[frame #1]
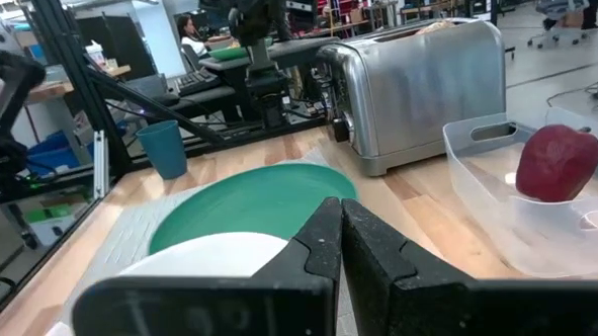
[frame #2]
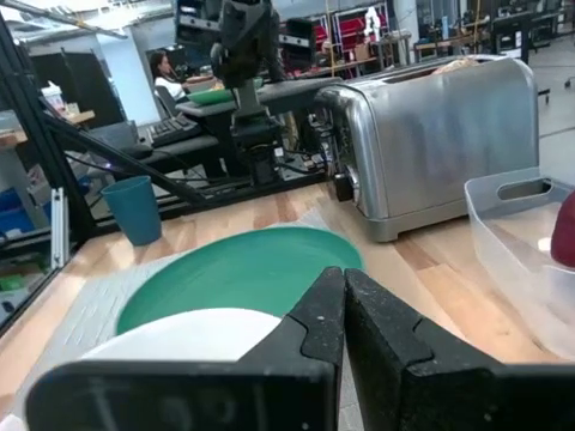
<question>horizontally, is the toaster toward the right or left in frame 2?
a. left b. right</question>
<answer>b</answer>
